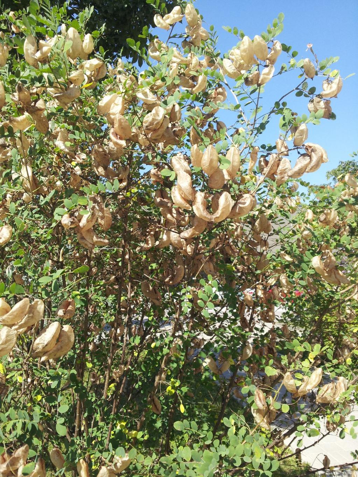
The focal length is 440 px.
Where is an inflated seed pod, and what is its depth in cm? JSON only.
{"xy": [61, 344], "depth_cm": 60.3}
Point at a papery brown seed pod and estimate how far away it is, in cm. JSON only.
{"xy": [46, 339], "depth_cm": 58.2}
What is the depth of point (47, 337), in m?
0.582
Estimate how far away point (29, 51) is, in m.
0.676
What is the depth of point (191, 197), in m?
0.672
